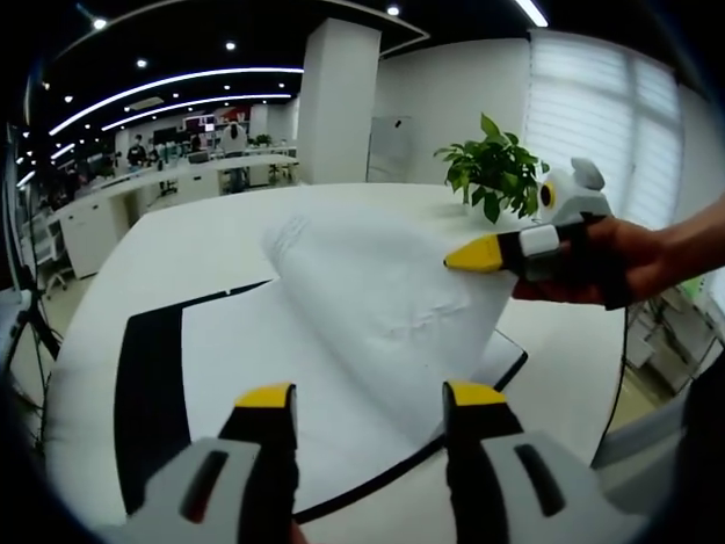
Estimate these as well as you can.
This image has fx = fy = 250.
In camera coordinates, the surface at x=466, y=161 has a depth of 0.71 m.
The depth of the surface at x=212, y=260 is 0.41 m.
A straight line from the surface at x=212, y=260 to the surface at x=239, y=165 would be 2.03 m long.
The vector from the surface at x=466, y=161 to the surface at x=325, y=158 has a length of 2.25 m.
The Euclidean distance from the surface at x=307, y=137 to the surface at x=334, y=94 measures 0.61 m.
